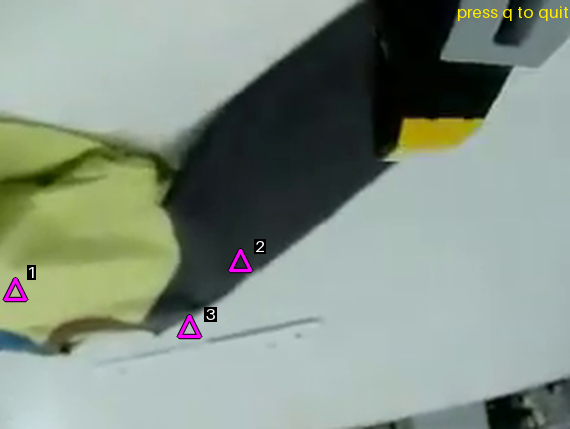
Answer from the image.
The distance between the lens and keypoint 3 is 460 mm.
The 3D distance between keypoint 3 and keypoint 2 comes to 133 mm.
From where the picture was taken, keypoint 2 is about 376 mm away.
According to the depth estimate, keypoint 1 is 342 mm from the camera.
